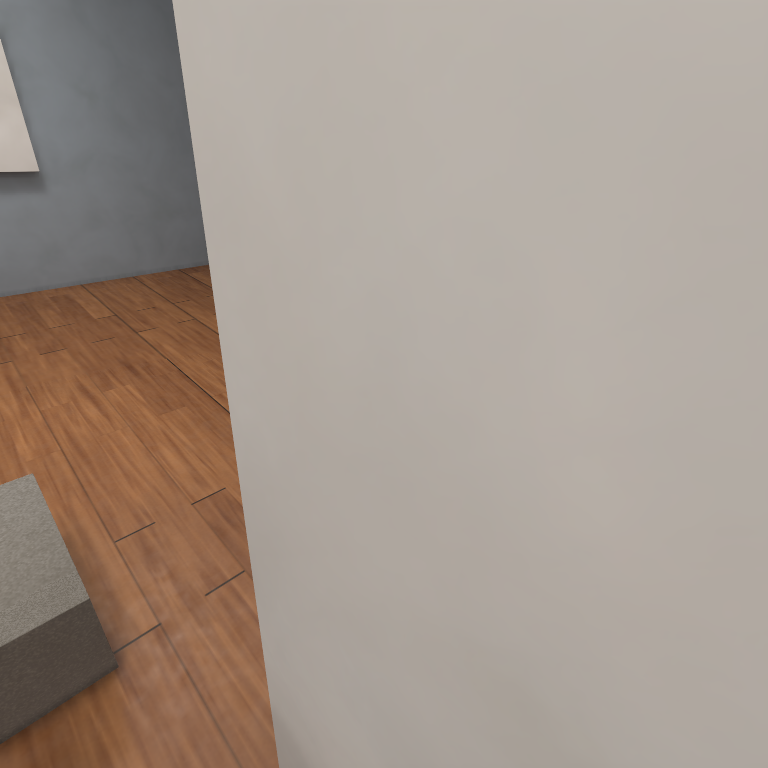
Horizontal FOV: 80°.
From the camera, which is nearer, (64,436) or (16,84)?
(64,436)

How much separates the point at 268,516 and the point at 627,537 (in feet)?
0.826

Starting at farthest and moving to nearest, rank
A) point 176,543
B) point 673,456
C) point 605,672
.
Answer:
point 176,543
point 605,672
point 673,456

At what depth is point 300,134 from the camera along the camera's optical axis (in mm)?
169

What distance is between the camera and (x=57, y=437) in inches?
82.24

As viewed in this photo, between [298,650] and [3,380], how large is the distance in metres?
2.944

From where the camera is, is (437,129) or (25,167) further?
(25,167)

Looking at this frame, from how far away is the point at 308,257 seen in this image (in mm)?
189

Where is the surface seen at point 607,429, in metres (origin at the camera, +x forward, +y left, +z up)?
(0.119, -0.059, -0.012)

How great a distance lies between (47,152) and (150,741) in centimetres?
401.0

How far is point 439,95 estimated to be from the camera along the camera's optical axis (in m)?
0.123

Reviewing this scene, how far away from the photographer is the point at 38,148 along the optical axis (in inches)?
132.63

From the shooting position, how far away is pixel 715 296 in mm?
93

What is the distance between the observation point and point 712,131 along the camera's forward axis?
85mm

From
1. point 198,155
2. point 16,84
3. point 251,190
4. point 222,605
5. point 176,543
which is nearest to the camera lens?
point 251,190

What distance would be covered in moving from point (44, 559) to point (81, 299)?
307.2 centimetres

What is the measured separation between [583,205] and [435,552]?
0.471ft

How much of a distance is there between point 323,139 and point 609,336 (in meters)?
0.119

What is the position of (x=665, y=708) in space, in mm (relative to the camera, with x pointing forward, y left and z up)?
(133, -83, -96)

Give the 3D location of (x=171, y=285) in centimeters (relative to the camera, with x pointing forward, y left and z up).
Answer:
(400.4, 188.1, 87.2)

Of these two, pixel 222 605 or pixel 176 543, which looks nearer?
pixel 222 605

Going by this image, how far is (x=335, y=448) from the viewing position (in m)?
0.223

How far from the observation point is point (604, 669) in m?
0.145
